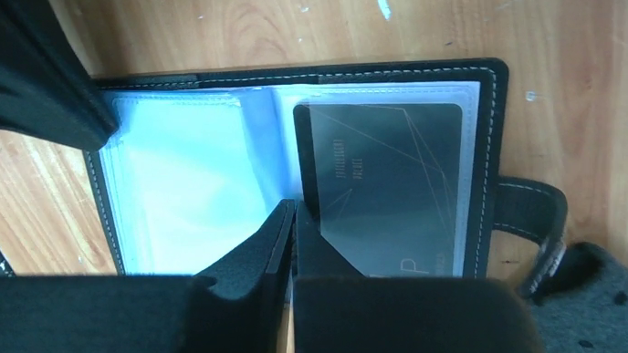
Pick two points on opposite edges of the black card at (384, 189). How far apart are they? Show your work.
Real size: about 5.4 cm
Edges: (303, 190), (457, 189)
Size in the image = sqrt((457 - 303)^2 + (190 - 189)^2) = 154 px
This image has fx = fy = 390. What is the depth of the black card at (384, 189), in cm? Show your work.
Distance from the camera = focal length * real size / size in the image = 390 * 5.4 / 154 = 13.7 cm
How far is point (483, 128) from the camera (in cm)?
12.0
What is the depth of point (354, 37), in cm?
12.5
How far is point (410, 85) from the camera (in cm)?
12.2
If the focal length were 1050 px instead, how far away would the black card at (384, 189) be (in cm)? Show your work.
Distance from the camera = focal length * real size / size in the image = 1050 * 5.4 / 154 = 36.8 cm
